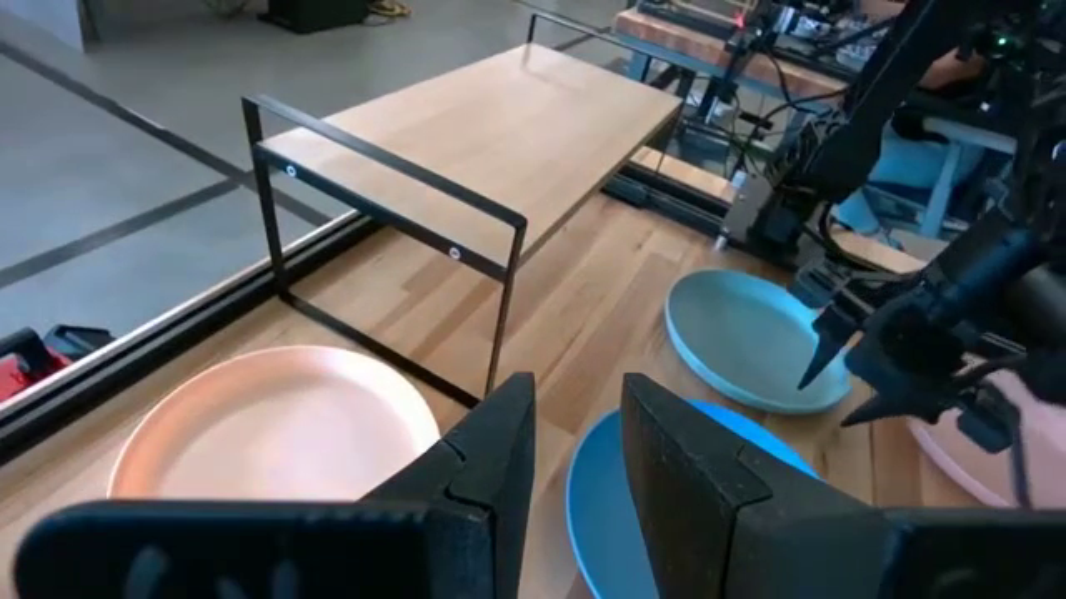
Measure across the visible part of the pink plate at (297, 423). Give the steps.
Actual size ≈ 18.4 cm
Opposite edges: (140, 423), (435, 423)
Size in pixels = 435 − 140 = 295 px
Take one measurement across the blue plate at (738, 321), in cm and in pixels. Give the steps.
Actual size ≈ 18.5 cm
Opposite edges: (676, 283), (834, 403)
Size in pixels = √((834 − 676)² + (403 − 283)²) = 198 px
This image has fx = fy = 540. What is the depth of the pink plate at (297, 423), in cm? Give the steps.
Depth = focal length × actual size / size in pixels = 540 × 18.4 / 295 = 33.7 cm
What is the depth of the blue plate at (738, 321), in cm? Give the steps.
Depth = focal length × actual size / size in pixels = 540 × 18.5 / 198 = 50.5 cm
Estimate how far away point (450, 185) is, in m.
0.301
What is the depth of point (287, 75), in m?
2.791
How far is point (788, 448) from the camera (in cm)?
40.5
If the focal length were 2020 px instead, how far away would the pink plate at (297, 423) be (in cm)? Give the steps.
Depth = focal length × actual size / size in pixels = 2020 × 18.4 / 295 = 126.0 cm
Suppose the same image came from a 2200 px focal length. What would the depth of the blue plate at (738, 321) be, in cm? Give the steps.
Depth = focal length × actual size / size in pixels = 2200 × 18.5 / 198 = 205.6 cm
